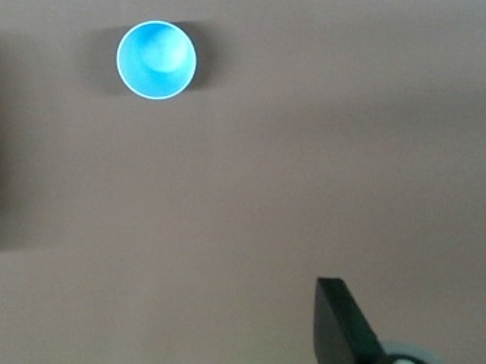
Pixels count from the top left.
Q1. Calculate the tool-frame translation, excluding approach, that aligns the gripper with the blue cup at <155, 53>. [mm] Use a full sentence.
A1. It's 28 millimetres to the left and 77 millimetres up in the gripper's frame.

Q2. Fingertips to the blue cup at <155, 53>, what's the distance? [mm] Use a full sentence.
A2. The Euclidean distance from the gripper fingertips to the blue cup at <155, 53> is 437 millimetres.

